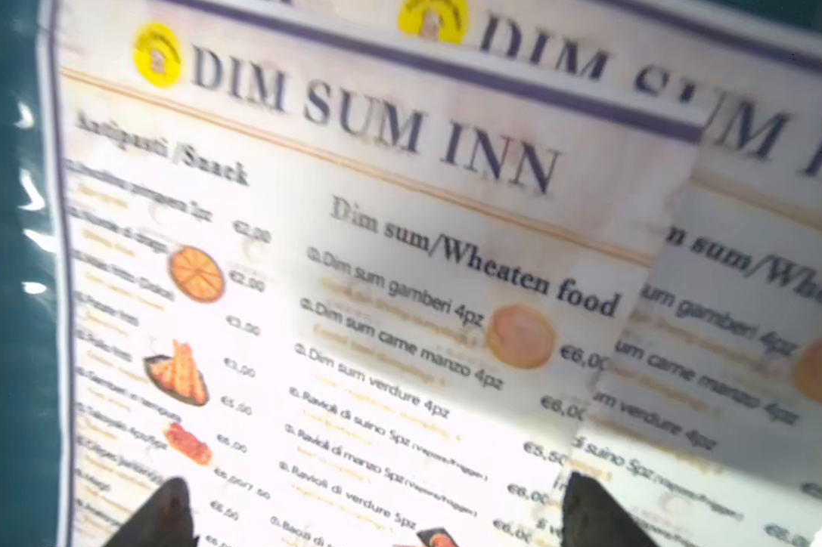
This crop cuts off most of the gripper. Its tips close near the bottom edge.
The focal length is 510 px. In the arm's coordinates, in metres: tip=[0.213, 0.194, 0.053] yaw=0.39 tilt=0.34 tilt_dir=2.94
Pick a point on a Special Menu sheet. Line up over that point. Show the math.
Special Menu sheet: at (364, 220)
Spot straight below the gripper: (412, 415)
Gap right in the image ≈ -0.011 m
Gap up in the image ≈ 0.045 m
Image right, in the arm's axes = (cos(yaw), sin(yaw)) = (cos(0.39), sin(0.39)) = (0.925, 0.380)
Image up, in the arm's axes = (-sin(yaw), cos(yaw)) = (-0.380, 0.925)
Move = gap right · image right + gap up · image up = -0.011 · (0.925, 0.380) + 0.045 · (-0.380, 0.925) = (-0.027, 0.037) m
New position = tip + move = (0.213, 0.194) + (-0.027, 0.037) = (0.186, 0.231) m
Distance to move = √((-0.027)² + 0.037²) = 0.046 m
Lined up to begin with (within 0.02 m)? 0.046 ≥ 0.02, so no
